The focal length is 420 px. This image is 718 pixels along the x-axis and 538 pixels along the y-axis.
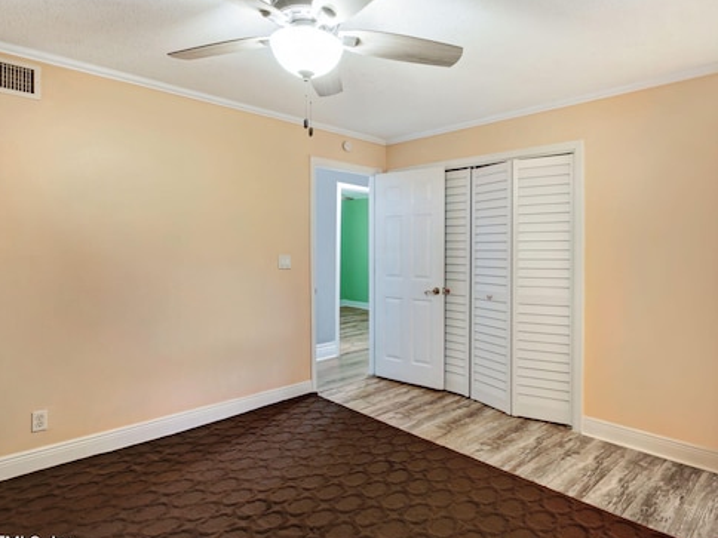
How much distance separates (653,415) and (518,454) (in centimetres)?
92

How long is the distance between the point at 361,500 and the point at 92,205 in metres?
2.39

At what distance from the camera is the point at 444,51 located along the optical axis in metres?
1.70

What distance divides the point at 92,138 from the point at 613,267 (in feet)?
11.6

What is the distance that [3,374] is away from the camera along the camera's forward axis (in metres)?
2.53

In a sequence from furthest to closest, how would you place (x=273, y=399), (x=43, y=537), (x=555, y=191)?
(x=273, y=399) → (x=555, y=191) → (x=43, y=537)

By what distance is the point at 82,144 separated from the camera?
2.72 m

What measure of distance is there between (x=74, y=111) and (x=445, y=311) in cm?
314

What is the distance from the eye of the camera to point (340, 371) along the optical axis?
4.62m

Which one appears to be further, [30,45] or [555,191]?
[555,191]

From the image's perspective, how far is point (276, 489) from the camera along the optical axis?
7.82 feet

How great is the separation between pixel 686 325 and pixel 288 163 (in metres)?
3.15

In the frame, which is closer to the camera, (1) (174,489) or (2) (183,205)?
(1) (174,489)

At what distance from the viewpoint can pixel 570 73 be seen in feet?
8.36

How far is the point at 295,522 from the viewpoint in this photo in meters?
2.10

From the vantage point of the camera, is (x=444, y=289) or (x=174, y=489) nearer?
(x=174, y=489)

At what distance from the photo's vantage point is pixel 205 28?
2.17 meters

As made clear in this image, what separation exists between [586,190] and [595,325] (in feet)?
3.18

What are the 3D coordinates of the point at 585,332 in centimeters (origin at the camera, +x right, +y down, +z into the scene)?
(164, 46, 297)

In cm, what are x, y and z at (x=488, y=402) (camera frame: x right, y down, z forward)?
(110, 112, 353)

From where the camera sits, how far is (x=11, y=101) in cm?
251

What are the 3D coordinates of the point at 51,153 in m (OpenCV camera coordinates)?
(-1.83, -0.70, 2.63)

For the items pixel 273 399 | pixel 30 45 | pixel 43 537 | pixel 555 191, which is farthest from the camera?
pixel 273 399
